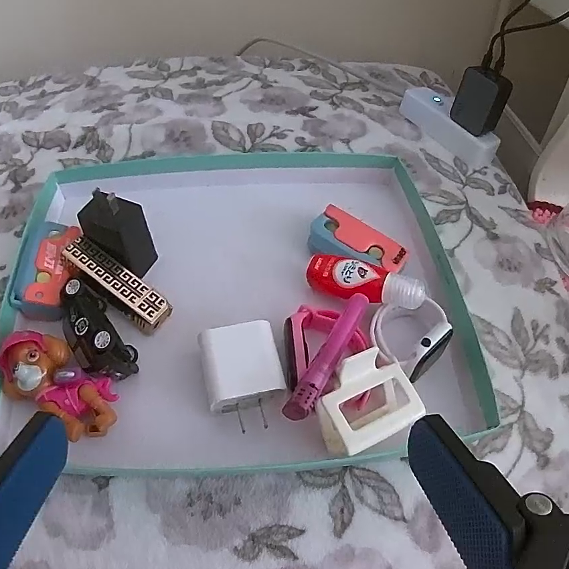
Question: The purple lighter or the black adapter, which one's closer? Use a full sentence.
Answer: Of the black adapter and the purple lighter, the camera is closer to the purple lighter.

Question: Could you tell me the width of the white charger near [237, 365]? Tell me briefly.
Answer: The white charger near [237, 365] is approximately 1.6 in in width.

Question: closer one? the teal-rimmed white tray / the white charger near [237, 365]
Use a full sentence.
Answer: Looking at the teal-rimmed white tray and the white charger near [237, 365], the camera sits closer to the white charger.

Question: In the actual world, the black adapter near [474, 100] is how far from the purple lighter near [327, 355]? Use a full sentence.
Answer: The distance from the black adapter to the purple lighter is 12.2 in.

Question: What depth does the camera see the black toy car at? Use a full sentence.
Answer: Relative to the camera, the black toy car sits at a depth of 8.7 in.

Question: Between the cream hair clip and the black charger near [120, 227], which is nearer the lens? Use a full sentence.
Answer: The black charger near [120, 227] and the cream hair clip differ in depth, and the closer of them is the cream hair clip.

